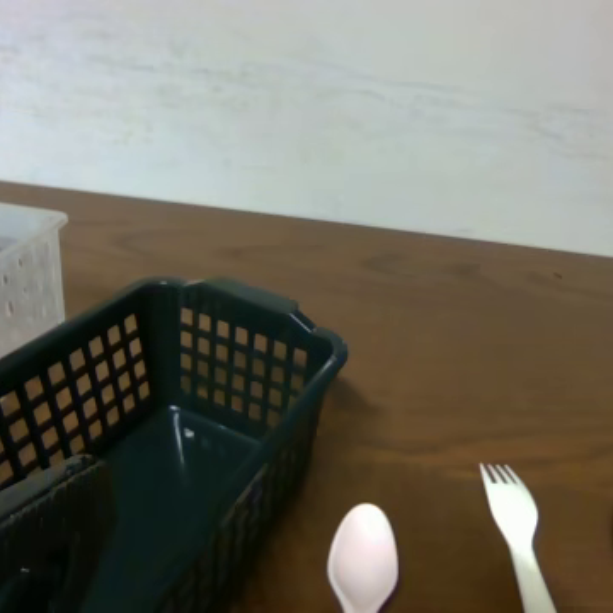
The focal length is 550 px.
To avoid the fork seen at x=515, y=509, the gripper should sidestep left.
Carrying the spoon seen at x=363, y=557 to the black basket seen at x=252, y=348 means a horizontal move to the left in the frame.
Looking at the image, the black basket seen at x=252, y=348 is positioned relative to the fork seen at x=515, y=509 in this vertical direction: up.
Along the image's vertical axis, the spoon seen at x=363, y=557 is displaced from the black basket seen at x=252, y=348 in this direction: down.
